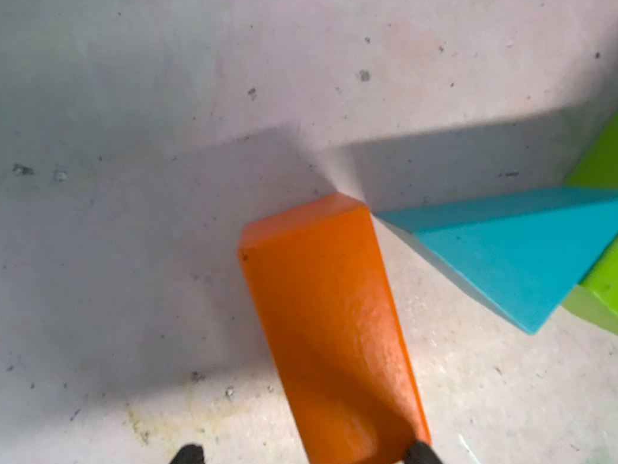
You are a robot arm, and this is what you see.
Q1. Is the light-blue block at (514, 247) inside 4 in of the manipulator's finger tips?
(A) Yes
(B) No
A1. A

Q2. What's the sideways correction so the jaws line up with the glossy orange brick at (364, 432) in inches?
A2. Right: 0.5 in.

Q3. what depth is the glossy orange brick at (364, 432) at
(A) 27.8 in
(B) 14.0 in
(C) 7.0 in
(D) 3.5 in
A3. D

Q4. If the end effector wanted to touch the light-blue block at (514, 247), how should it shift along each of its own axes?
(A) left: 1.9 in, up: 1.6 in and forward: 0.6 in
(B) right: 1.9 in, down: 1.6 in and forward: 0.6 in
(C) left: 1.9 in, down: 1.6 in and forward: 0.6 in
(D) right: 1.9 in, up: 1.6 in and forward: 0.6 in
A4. D

